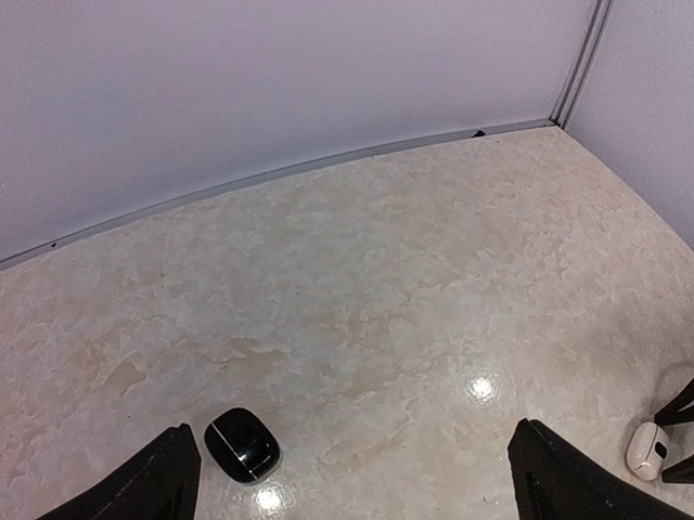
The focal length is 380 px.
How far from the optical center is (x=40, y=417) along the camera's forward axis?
0.788 ft

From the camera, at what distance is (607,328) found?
0.347m

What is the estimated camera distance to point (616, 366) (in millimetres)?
317

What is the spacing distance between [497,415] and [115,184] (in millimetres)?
471

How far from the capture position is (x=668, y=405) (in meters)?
0.255

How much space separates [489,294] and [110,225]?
0.440 meters

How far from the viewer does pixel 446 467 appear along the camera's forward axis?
0.841 ft

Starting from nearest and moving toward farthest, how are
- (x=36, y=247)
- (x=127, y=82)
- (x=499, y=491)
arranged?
1. (x=499, y=491)
2. (x=127, y=82)
3. (x=36, y=247)

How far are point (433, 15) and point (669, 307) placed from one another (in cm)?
48.9

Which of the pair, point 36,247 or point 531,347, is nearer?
point 531,347

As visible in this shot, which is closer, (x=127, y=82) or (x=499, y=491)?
(x=499, y=491)

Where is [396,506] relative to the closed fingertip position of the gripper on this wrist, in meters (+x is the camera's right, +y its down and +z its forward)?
(0.033, 0.127, 0.142)

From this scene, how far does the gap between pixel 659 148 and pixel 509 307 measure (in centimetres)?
50.5

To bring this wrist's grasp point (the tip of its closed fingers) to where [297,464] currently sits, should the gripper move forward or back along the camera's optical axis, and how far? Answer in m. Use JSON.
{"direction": "forward", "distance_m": 0.159}

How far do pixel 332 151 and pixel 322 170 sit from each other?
63mm

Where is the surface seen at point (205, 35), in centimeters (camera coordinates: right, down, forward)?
(-14.6, -23.1, 32.7)

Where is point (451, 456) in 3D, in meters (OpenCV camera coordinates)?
(0.080, 0.151, 0.262)

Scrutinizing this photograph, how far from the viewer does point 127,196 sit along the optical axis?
1.361 ft

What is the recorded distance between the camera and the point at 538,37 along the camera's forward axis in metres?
0.515

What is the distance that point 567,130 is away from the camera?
2.296 feet

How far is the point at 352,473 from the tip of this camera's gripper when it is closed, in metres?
0.189

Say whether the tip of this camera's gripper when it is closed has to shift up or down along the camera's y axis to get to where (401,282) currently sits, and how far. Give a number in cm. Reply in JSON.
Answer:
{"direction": "up", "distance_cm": 3.0}

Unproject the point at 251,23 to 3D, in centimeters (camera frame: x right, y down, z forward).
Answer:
(-10.2, -24.8, 33.9)

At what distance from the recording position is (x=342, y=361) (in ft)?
1.020

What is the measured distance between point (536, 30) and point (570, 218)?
1.064 ft

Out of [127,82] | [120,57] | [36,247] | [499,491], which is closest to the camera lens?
[499,491]
